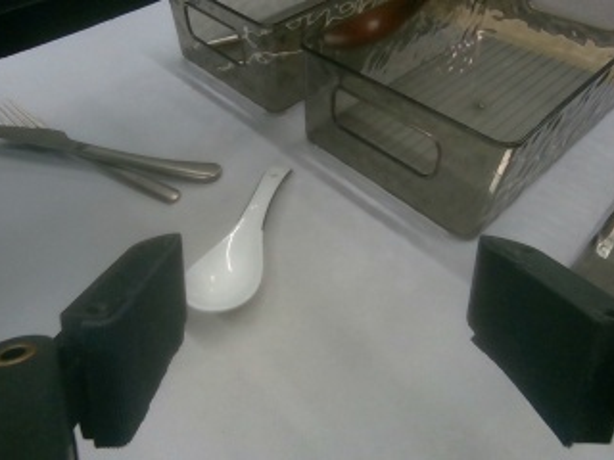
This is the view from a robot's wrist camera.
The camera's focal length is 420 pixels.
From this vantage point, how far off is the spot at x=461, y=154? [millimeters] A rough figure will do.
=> roughly 222 mm
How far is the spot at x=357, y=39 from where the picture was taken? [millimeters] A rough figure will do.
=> roughly 317 mm
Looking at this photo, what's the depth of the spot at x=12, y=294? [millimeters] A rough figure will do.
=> roughly 244 mm
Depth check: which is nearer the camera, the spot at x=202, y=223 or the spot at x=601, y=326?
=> the spot at x=601, y=326
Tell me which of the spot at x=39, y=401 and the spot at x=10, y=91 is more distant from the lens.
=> the spot at x=10, y=91
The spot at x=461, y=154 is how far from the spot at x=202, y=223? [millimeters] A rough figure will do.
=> roughly 165 mm
